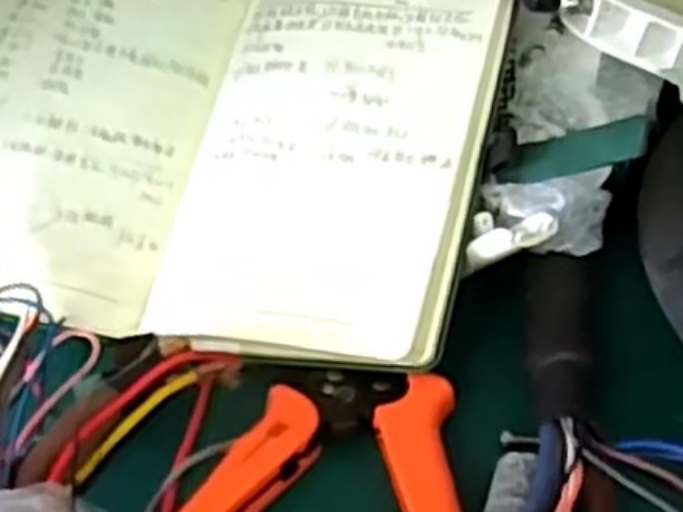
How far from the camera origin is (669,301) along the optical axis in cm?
44.7

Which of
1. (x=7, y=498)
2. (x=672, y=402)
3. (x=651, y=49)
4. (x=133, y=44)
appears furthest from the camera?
(x=133, y=44)

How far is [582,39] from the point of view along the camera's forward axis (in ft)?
1.75

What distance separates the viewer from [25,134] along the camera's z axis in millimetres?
549

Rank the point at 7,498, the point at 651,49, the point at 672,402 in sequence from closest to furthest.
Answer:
1. the point at 7,498
2. the point at 672,402
3. the point at 651,49

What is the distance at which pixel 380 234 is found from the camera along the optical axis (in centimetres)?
49.4

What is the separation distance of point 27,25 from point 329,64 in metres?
0.15

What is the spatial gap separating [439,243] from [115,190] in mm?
163

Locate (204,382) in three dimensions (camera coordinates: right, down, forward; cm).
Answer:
(-6.0, 5.5, 50.7)

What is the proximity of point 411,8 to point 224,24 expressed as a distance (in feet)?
0.33

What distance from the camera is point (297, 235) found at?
1.673 ft

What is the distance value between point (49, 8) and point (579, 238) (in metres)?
0.29

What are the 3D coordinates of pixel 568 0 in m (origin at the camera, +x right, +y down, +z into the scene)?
(0.110, -0.124, 0.524)

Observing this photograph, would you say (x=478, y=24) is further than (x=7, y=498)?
Yes

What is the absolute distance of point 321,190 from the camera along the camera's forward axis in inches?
20.17

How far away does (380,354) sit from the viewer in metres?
0.47

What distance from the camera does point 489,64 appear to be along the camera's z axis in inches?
20.60

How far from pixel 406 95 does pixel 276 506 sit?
19.5cm

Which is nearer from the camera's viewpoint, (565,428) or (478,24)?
(565,428)

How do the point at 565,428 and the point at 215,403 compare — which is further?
the point at 215,403

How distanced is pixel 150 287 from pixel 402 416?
144 mm

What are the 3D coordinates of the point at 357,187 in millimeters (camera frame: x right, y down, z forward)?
(7, -31, 507)

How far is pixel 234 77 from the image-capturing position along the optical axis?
0.57 metres
